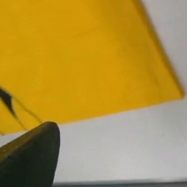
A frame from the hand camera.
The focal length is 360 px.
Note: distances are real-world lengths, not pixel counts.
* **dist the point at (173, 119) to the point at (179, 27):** 10 centimetres
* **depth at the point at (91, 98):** 36 centimetres
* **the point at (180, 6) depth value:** 26 centimetres
